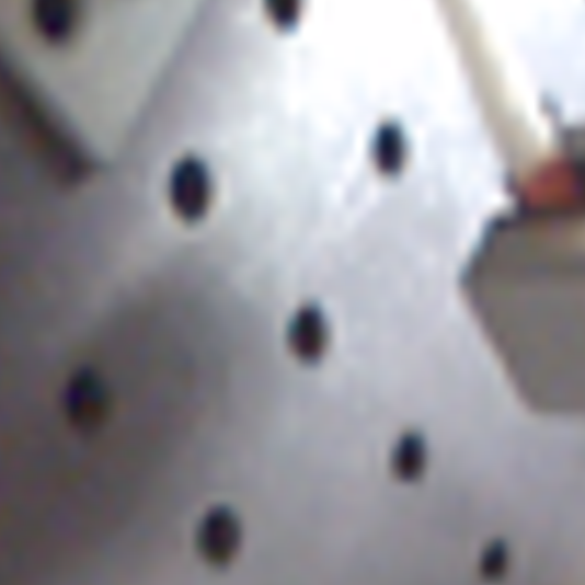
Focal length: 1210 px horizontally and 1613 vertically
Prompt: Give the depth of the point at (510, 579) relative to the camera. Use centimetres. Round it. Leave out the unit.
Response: 19

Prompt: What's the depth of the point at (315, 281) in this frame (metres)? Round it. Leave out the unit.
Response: 0.17

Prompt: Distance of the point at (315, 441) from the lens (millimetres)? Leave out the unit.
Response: 166

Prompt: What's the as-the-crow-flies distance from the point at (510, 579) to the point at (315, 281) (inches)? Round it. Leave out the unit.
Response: 2

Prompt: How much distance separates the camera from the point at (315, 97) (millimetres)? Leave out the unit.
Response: 164

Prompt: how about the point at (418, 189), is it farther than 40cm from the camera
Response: No

